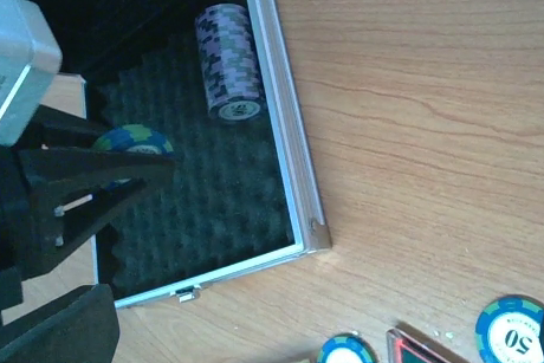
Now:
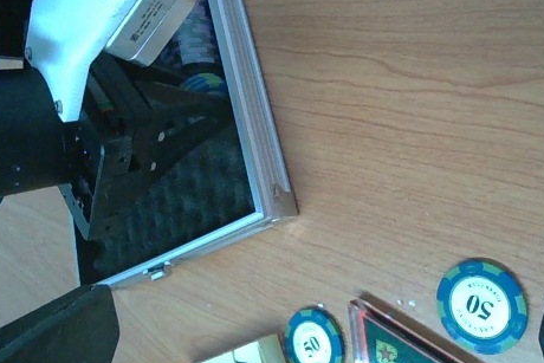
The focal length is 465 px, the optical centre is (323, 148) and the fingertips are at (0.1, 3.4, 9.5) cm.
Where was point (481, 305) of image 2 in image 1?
[519, 340]
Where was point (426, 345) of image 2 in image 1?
out of view
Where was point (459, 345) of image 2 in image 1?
out of view
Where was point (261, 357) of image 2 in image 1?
out of view
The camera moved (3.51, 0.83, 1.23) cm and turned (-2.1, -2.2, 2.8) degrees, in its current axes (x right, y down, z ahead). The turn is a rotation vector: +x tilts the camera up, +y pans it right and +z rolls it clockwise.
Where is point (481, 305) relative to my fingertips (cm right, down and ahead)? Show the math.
Same point in image 1: (519, 340)
Lens distortion: small
Without the rotation = (519, 340) rotated by (2.1, 2.2, -2.8) degrees = (546, 313)
Parallax in x = 546 - 481 = 65 px
Pixels from centre = 546 - 323 = 223 px
Depth = (focal length * move right - pixels from centre * move ahead) / parallax = (465 * 3.51 - 223 * 1.23) / 65 = (1632.15 - 274.29) / 65 = 1357.86 / 65 = 20.9 cm
Right of the camera ~ 7.2 cm
Down from the camera ~ 7.2 cm
From the fingertips = (right, down, depth) - fingertips = (7.2, 7.2, 20.9) - (0.1, 3.4, 9.5) = (7.1, 3.8, 11.4) cm
Between the fingers? no
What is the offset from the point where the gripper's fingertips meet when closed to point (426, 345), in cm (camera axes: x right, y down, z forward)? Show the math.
Same point in image 1: out of view, so can't triangulate
Depth ~ 21.5 cm
Right of the camera = (x - centre x) * depth / focal length = (426 - 323) * 21.5 / 465 = 4.8 cm
Down from the camera = (y - centre y) * depth / focal length = (345 - 148) * 21.5 / 465 = 9.1 cm
From the fingertips = (right, down, depth) - fingertips = (4.8, 9.1, 21.5) - (0.1, 3.4, 9.5) = (4.7, 5.7, 12.0) cm
Between the fingers? no
